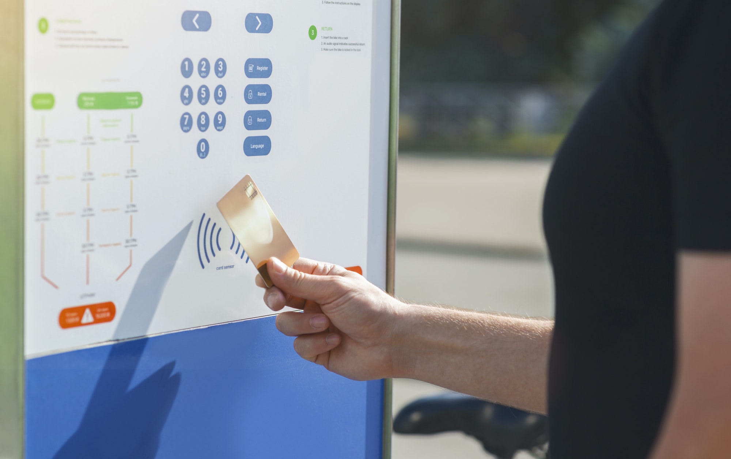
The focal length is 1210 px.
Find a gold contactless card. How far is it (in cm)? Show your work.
Position in the image: (256, 226)
Opposite edges: (234, 185), (288, 264)
Span in pixels = sqrt((288 - 234)^2 + (264 - 185)^2) = 96 px
Physical span ≈ 8.0 cm
Distance from the camera = focal length * physical span / span in pixels = 1210 * 8.0 / 96 = 100.8 cm
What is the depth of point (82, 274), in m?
0.940
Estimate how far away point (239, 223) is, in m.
1.006
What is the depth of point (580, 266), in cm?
84.1
